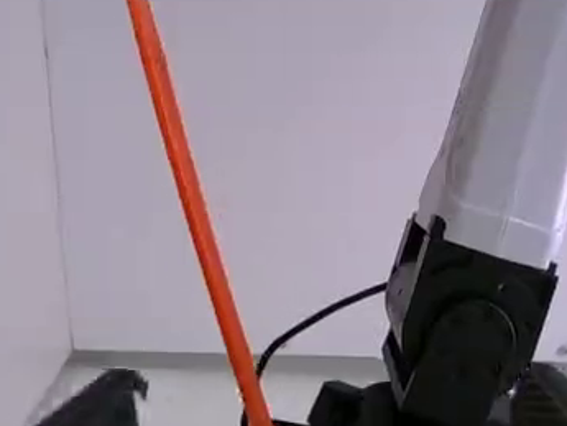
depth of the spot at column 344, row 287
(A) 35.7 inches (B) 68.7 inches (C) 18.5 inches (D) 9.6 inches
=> (A)
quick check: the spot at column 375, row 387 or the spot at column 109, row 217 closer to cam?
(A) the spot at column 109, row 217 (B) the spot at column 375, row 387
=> (B)
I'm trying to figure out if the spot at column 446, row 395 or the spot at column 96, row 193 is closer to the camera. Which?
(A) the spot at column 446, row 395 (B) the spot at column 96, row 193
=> (A)
